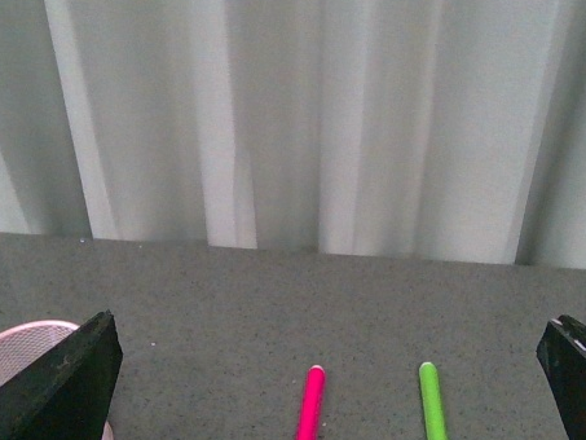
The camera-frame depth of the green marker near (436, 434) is 40.8 centimeters.
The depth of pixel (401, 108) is 58.0 centimeters.
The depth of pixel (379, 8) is 50.6 centimeters.
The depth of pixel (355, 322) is 54.0 centimeters.
